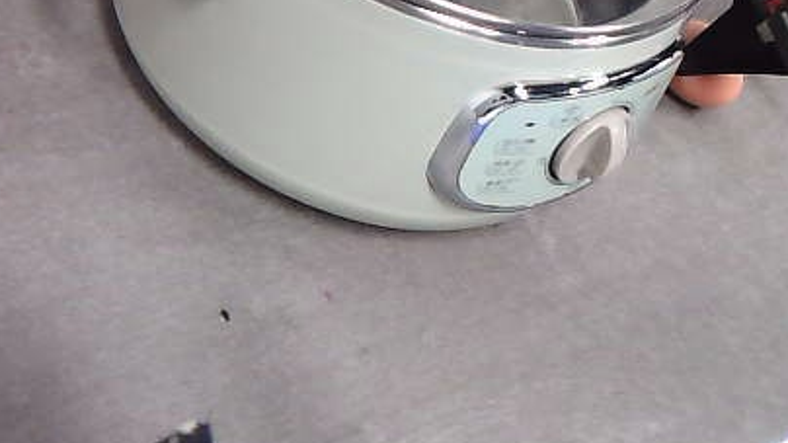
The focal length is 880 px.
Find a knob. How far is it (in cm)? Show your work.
Position in the image: (591, 151)
Opposite edges: (553, 172), (629, 129)
Span in the image = sqrt((629 - 553)^2 + (172 - 129)^2) = 87 px
Physical span: about 3.4 cm
Depth = focal length * physical span / span in the image = 880 * 3.4 / 87 = 34.4 cm
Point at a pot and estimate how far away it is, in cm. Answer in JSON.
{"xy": [410, 6], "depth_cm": 28.4}
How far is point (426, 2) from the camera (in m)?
0.285
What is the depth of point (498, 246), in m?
0.426
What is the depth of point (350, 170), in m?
0.345
